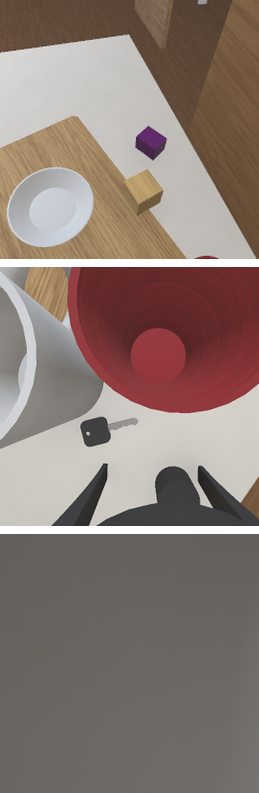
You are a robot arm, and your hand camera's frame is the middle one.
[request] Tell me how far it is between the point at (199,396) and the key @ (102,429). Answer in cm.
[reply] Roughly 11.1 centimetres
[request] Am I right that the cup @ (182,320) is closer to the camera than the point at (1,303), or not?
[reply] No
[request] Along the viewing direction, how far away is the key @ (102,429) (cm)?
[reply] Roughly 16.8 centimetres
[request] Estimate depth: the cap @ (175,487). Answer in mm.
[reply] Roughly 139 millimetres
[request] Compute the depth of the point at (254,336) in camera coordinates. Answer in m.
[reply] Roughly 0.073 metres
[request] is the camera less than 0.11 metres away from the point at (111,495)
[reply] No
